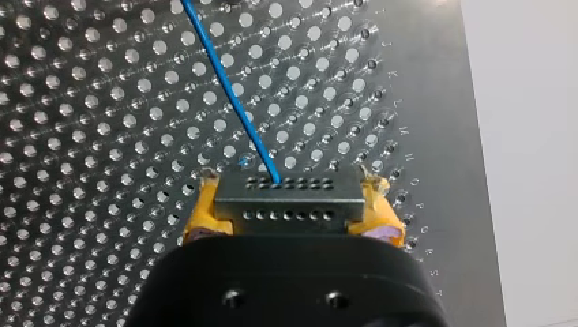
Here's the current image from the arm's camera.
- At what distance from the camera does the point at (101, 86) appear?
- approx. 28.1 centimetres
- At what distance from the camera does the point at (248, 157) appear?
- approx. 29.6 centimetres
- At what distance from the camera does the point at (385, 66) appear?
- approx. 27.0 centimetres
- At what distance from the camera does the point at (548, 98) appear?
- approx. 28.1 centimetres
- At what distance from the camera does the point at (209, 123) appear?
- approx. 28.8 centimetres
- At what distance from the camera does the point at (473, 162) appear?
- approx. 29.1 centimetres
